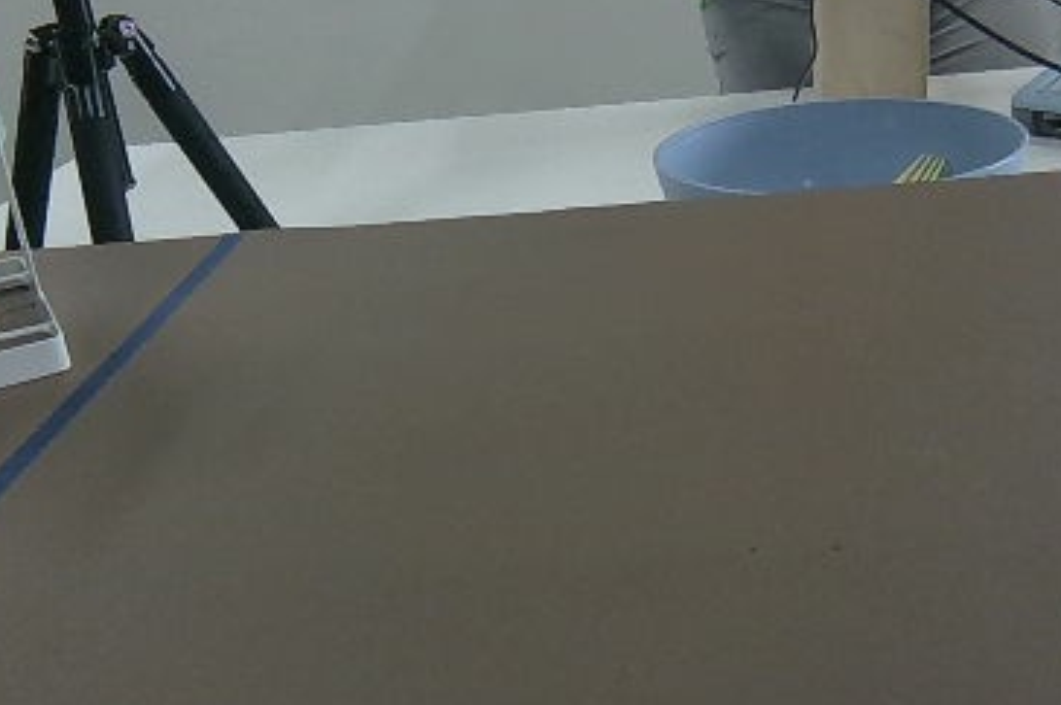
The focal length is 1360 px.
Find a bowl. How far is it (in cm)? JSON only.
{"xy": [835, 144], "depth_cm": 80.8}
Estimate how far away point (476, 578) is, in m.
0.355
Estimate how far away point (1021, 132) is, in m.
0.718
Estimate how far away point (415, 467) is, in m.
0.417
